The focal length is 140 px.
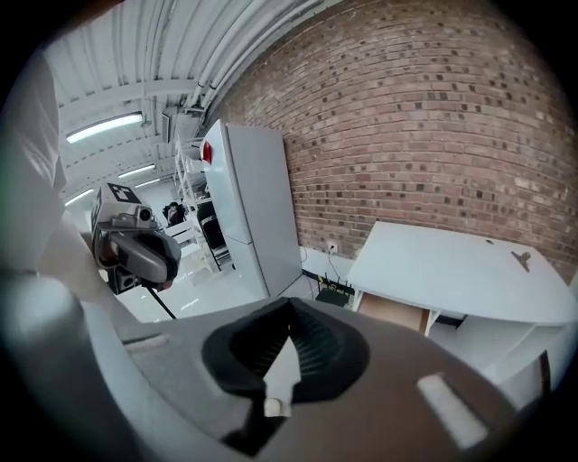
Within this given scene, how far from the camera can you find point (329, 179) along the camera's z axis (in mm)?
999

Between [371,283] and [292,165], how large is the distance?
1.133m

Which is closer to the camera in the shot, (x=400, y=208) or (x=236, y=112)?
(x=400, y=208)

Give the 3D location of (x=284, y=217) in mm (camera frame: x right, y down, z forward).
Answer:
(-38, -121, 1230)

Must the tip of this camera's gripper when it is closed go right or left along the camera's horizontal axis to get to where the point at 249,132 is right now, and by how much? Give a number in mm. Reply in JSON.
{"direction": "left", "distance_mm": 273}

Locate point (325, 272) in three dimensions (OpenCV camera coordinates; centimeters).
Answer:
(36.8, 43.1, 132.4)

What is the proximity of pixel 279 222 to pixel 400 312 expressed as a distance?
1.031 meters

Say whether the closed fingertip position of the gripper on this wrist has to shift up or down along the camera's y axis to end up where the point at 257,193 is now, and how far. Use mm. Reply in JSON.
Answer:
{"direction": "up", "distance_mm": 326}

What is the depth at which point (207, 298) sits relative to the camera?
143.3cm

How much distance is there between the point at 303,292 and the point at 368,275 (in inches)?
40.60

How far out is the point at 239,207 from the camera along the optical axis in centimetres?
88.8

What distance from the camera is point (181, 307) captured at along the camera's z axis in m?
1.306

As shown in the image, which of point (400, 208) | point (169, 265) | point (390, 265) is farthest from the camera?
point (400, 208)

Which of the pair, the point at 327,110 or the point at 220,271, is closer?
the point at 327,110

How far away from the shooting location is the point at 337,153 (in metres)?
0.874

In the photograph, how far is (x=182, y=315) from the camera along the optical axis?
1197mm

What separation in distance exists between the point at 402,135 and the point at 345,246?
0.901 m

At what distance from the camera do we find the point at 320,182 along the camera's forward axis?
1.066m

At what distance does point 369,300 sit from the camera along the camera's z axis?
0.536 meters

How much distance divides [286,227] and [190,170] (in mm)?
1710

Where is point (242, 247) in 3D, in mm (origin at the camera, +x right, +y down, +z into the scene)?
(-375, 140, 1062)

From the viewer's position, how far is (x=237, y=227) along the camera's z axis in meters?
0.991

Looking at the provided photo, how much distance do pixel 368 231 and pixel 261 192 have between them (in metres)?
0.847

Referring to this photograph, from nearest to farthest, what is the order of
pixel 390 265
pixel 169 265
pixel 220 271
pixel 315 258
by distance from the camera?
pixel 169 265 → pixel 390 265 → pixel 315 258 → pixel 220 271

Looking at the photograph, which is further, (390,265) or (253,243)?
(253,243)

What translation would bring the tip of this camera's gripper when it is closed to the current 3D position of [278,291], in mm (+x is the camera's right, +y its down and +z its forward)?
(-99, 561, 1206)

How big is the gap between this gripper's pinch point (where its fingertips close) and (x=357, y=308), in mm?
515
